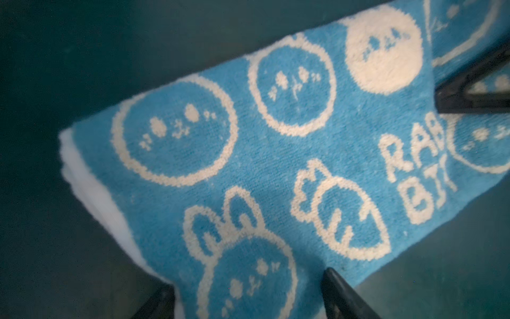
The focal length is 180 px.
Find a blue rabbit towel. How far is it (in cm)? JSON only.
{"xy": [289, 164], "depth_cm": 9.4}
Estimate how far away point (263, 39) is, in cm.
10.9
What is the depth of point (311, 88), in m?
0.10
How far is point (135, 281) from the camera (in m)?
0.09
